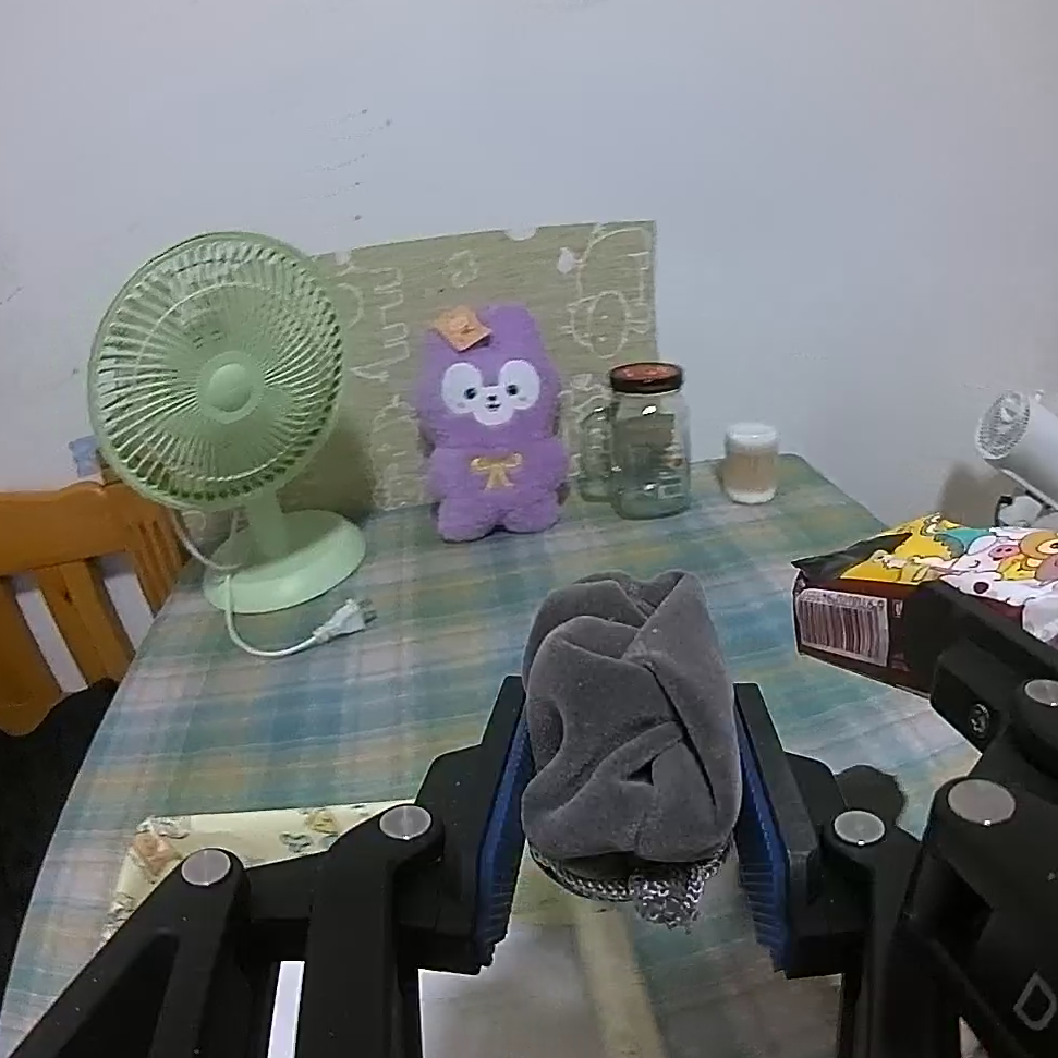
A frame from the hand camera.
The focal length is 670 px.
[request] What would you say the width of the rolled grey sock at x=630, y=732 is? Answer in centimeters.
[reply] Somewhere near 2.9cm.
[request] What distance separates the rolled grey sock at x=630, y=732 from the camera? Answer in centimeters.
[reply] It's roughly 8.8cm from the lens.
